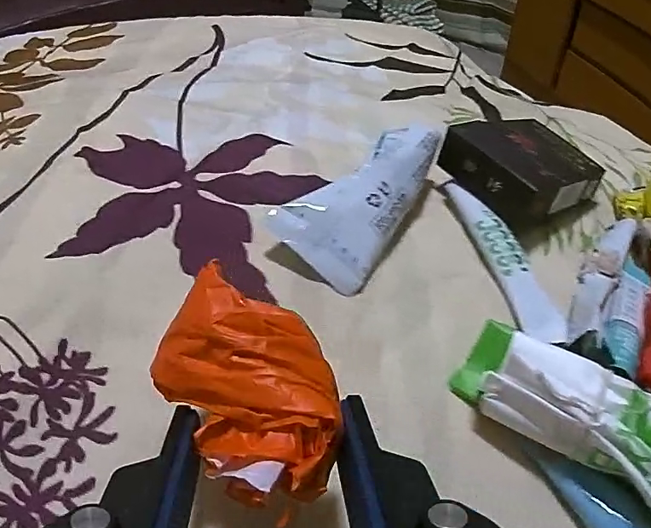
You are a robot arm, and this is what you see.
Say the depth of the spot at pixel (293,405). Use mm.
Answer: Around 105 millimetres.
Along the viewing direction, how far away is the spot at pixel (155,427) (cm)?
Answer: Around 14.8 centimetres.
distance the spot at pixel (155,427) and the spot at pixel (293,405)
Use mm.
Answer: Around 66 millimetres.
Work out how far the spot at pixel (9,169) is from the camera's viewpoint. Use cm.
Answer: Around 23.9 centimetres.
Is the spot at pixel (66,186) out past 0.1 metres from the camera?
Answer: Yes.
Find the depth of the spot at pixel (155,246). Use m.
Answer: Around 0.206 metres.
